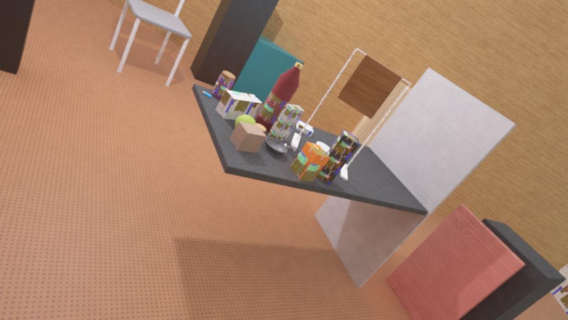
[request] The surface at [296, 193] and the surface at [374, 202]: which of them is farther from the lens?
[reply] The surface at [296, 193]
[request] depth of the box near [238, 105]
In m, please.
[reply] 1.38 m
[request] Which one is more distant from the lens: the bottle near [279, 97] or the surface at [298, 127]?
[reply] The surface at [298, 127]
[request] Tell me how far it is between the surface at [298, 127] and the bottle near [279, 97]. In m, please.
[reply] 0.33 m
